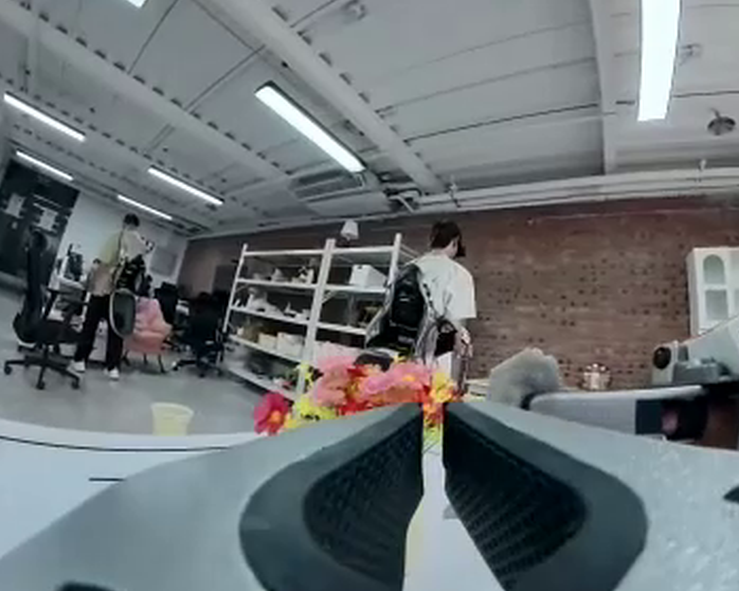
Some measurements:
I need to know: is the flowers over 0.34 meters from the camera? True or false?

false

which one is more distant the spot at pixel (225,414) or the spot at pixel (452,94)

spot at pixel (225,414)

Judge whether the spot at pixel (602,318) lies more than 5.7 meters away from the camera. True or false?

false

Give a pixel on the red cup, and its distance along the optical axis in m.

no red cup in this image

